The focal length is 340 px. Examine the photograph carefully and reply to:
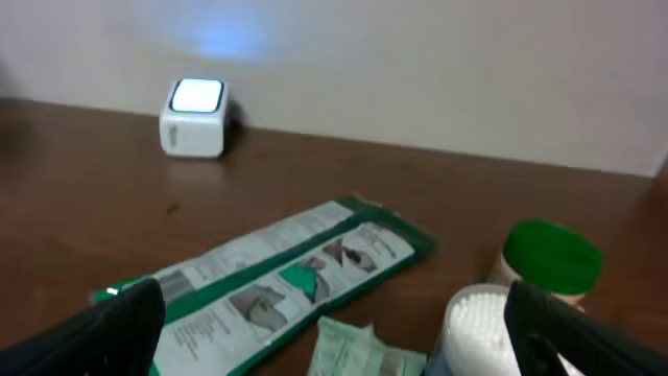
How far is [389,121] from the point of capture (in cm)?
59.5

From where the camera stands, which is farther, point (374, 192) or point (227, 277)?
point (374, 192)

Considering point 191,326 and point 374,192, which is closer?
point 191,326

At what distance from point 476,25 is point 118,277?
0.562 meters

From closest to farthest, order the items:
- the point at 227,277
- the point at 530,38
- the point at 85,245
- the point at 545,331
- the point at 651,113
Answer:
1. the point at 545,331
2. the point at 227,277
3. the point at 85,245
4. the point at 530,38
5. the point at 651,113

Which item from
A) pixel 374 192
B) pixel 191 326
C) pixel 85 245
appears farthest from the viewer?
pixel 374 192

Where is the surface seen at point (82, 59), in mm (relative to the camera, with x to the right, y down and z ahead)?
(-436, -224, 590)

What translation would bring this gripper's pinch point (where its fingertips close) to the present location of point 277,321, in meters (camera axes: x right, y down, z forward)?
(-0.040, 0.065, 0.156)

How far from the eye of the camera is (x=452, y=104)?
1.870 ft

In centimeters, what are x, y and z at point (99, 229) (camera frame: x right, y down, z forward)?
(-24.2, 4.5, 35.1)

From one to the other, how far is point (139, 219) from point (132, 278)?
0.089m

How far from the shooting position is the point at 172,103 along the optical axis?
48.9 cm

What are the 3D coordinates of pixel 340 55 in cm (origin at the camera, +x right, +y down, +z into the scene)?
(1.6, -21.1, 54.7)

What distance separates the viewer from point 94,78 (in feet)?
1.990

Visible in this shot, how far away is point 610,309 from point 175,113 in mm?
559

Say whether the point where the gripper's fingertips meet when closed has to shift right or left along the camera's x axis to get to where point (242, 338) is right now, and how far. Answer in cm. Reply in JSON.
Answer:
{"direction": "left", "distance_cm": 6.2}

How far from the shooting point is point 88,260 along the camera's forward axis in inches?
12.36

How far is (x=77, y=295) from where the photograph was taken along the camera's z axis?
0.281 m

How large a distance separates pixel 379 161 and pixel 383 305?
11.38 inches

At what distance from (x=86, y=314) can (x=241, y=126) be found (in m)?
0.569

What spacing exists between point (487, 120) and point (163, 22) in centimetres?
56.4

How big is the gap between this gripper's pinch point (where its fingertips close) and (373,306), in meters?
0.222

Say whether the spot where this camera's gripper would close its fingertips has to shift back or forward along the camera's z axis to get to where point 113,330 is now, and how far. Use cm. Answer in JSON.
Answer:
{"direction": "back", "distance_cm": 1.9}

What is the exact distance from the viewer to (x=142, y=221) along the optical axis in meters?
0.368

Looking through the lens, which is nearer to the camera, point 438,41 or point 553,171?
point 438,41

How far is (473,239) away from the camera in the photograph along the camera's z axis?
0.401 metres

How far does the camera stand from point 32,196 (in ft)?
1.266
